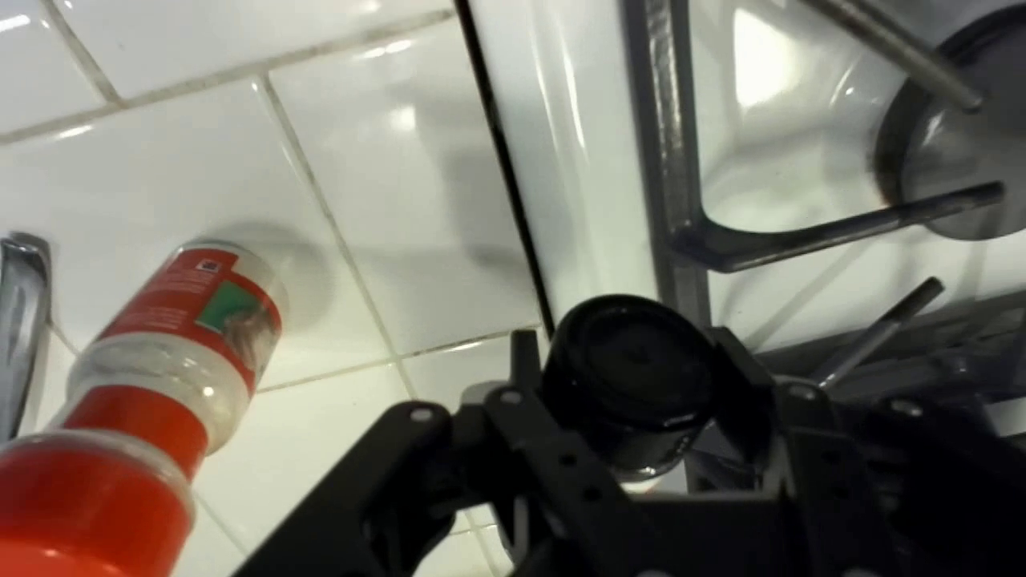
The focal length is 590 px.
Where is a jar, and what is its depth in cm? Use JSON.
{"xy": [633, 357], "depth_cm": 15.3}
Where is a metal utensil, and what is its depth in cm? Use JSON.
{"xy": [22, 320], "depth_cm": 20.5}
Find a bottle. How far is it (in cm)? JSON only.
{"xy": [181, 320], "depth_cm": 16.1}
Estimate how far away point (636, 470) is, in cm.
15.0
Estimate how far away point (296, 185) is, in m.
0.188
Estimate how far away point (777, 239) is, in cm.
18.8
